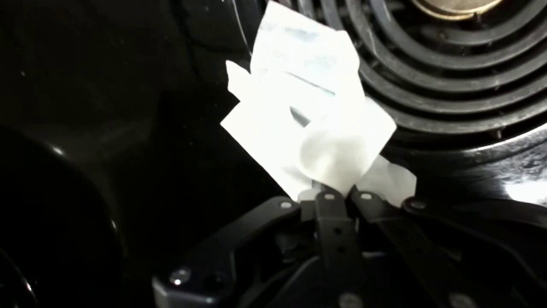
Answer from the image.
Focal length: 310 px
How far is the spot at (455, 104) from me, looking through this camera? (Unit: cm)
17.3
Tell me whether the spot at (218, 254) is closer to the camera than the spot at (304, 181). (Y/N)
Y
Checking: how far is the spot at (455, 104) from the coil burner @ (448, 63)? (Unit: cm)
2.3
Work out which of the coil burner @ (448, 63) and the spot at (351, 172) is closer to the camera.
spot at (351, 172)
The spot at (304, 181) is how far from the spot at (488, 35)? (Unit: cm)
12.2
depth of the spot at (95, 58)
(Unit: cm)
19.4
Distance between the spot at (218, 254) and the spot at (351, 172) please
(Unit: cm)
7.4
Distance, the spot at (95, 58) to the spot at (498, 100)? (Unit: cm)
23.5
